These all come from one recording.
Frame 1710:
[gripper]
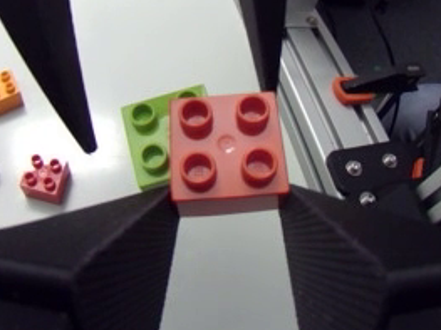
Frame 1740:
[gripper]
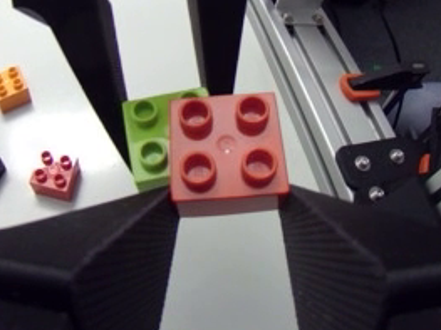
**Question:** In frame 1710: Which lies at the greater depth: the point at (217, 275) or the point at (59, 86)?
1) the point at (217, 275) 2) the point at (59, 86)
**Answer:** 1

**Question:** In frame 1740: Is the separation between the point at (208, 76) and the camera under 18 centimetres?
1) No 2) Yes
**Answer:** 2

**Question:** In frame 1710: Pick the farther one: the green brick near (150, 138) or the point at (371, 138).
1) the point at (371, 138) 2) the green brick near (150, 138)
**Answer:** 1

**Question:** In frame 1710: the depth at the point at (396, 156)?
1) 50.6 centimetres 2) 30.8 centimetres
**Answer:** 2

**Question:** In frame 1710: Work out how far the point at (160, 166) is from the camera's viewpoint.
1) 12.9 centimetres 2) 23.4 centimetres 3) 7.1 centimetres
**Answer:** 1

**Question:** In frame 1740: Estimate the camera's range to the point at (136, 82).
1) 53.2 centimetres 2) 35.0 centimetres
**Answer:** 2

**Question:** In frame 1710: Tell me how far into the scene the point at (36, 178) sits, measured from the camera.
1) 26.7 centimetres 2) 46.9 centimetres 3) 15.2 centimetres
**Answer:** 1

